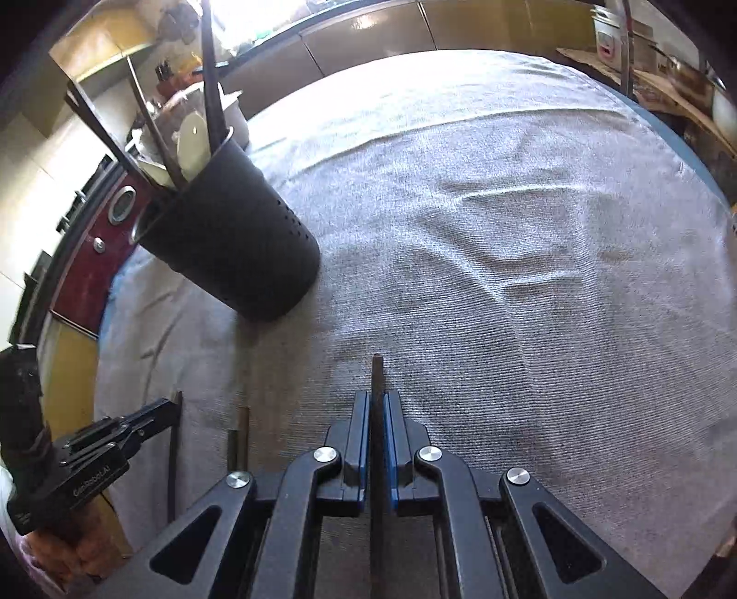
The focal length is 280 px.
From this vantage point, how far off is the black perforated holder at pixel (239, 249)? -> 5.0 inches
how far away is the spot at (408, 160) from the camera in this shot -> 7.8 inches
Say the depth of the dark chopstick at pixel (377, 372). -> 5.4 inches
